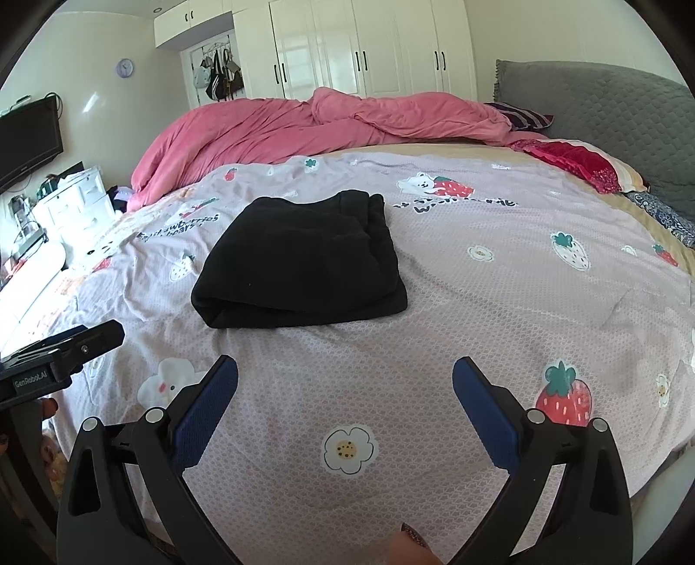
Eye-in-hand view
The crumpled pink duvet at x=330, y=126 appears at a camera distance of 1000 millimeters.
The distance between the lens and point x=129, y=267 is 390 millimeters.
The distance from the camera to point x=192, y=153 is 859 millimeters.
Behind point x=372, y=273, at a greater camera distance, sits point x=289, y=127, by 836 millimeters.
Looking through the camera, point x=398, y=304 is about 226 millimeters away.
Point x=153, y=138 is at a depth of 1950 millimeters.
From where the picture was taken, point x=404, y=236 is about 349 millimeters away.
The Euclidean distance from point x=192, y=153 to the crumpled pink duvet at x=330, y=126 measures 597 millimeters.
